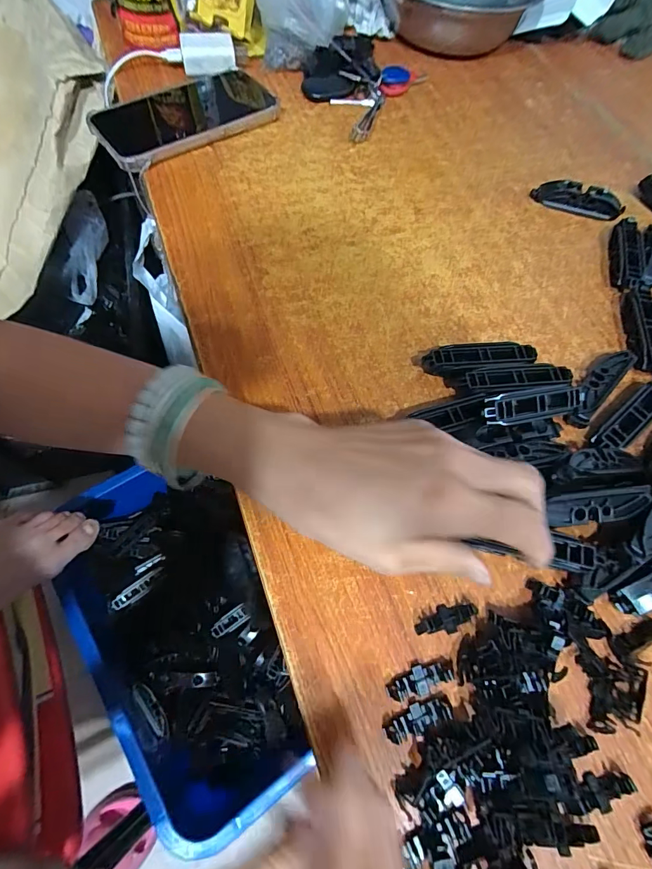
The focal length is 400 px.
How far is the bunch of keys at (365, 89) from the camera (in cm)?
41.7
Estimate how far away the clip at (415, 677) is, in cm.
20.4
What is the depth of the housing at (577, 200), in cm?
36.6
